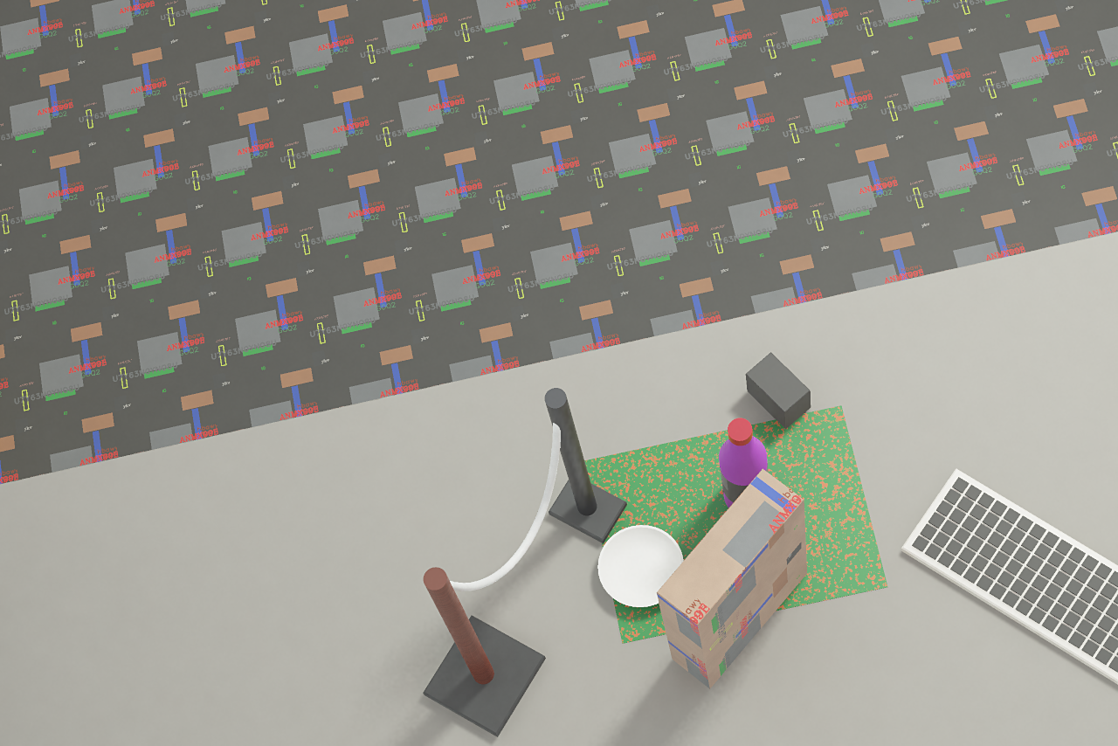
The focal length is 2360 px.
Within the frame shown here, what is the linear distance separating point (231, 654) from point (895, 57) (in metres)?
1.817

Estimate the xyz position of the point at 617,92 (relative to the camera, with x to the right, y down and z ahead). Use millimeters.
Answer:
(107, -508, 4278)

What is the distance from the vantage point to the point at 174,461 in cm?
318.8

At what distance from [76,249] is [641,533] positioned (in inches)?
63.73

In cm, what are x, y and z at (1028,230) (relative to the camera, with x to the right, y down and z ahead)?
(81.1, -24.7, 408.3)

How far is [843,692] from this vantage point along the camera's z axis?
296.4cm

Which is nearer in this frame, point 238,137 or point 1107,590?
point 1107,590

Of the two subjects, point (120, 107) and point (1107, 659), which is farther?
point (120, 107)

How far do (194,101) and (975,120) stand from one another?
4.670 feet

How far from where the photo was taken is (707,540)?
276.6 centimetres

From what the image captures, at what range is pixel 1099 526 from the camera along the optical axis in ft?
9.881

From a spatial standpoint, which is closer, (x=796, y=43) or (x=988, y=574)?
(x=988, y=574)

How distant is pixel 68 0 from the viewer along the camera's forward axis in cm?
448.7

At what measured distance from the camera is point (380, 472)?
10.332ft

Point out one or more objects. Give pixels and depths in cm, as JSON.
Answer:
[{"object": "keyboard", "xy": [1023, 569], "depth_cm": 298.3}, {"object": "box", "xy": [734, 578], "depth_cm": 274.4}]

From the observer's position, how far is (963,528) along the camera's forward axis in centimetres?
301.6

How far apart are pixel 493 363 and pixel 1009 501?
50.72 inches

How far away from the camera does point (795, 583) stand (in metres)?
3.010
